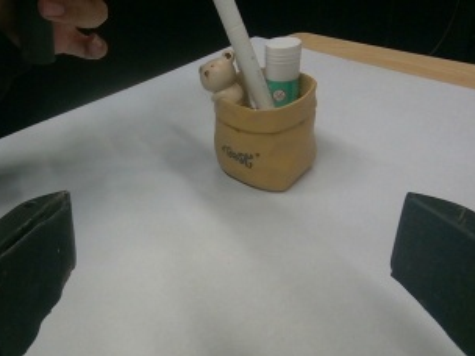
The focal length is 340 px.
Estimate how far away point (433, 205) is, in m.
0.075
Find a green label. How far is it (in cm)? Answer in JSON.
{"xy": [285, 89], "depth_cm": 25.2}
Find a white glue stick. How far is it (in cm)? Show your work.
Pixel: (282, 47)
Endpoints: (266, 72), (299, 72)
Size in the image = 299 - 266 = 33 px
Actual size: about 2.3 cm
Distance = focal length * actual size / size in the image = 340 * 2.3 / 33 = 23.7 cm
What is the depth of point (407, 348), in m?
0.170
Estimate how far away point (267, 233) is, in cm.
24.6
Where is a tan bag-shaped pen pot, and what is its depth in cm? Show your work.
Pixel: (263, 138)
Endpoints: (216, 131), (313, 131)
Size in the image = 313 - 216 = 97 px
Actual size: about 7.5 cm
Distance = focal length * actual size / size in the image = 340 * 7.5 / 97 = 26.3 cm
